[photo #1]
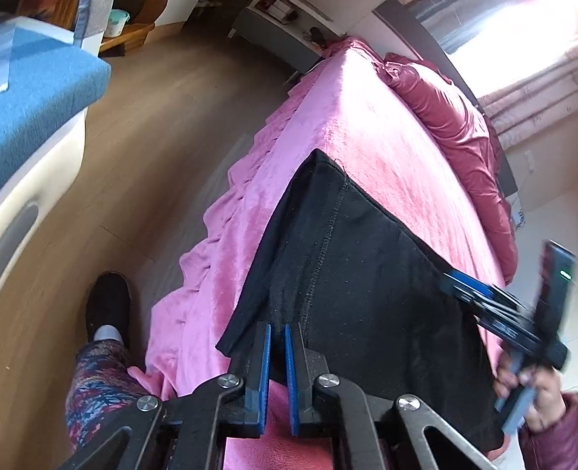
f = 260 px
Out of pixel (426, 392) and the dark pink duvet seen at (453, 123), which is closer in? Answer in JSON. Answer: {"estimate": "pixel (426, 392)"}
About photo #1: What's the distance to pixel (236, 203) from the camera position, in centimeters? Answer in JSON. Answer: {"estimate_cm": 44.9}
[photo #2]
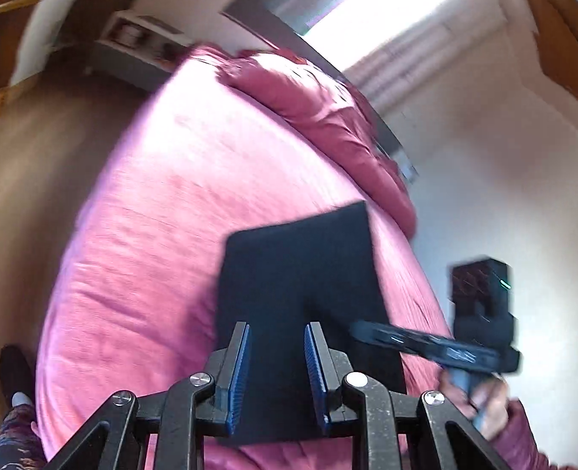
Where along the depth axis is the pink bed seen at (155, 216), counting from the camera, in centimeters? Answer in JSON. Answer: {"estimate_cm": 32.2}
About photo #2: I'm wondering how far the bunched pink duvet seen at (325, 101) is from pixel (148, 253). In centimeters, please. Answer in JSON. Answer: {"estimate_cm": 115.6}
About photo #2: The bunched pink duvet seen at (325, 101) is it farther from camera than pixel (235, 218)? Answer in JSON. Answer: {"estimate": true}
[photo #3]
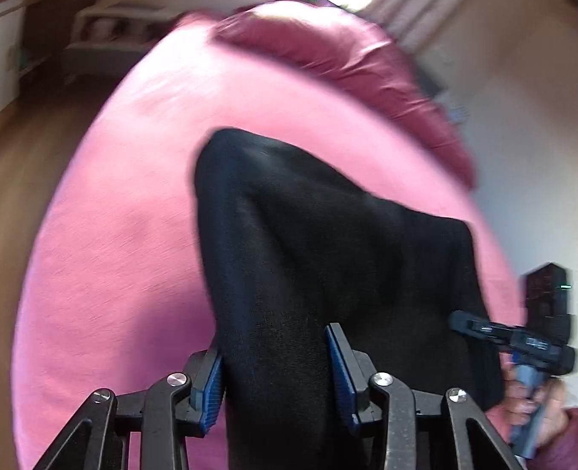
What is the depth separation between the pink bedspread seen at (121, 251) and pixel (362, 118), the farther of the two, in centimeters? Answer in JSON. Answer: {"estimate_cm": 58.7}
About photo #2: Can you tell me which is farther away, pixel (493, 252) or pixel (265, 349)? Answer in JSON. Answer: {"estimate": "pixel (493, 252)"}
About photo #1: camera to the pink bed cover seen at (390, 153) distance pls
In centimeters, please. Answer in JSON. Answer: {"estimate_cm": 44.7}
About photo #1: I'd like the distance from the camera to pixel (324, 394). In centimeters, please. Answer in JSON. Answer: {"estimate_cm": 6.9}
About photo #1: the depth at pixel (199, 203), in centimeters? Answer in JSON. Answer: {"estimate_cm": 70.4}
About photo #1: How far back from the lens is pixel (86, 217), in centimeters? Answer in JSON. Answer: {"estimate_cm": 48.5}
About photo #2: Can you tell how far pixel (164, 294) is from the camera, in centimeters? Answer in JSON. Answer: {"estimate_cm": 26.5}
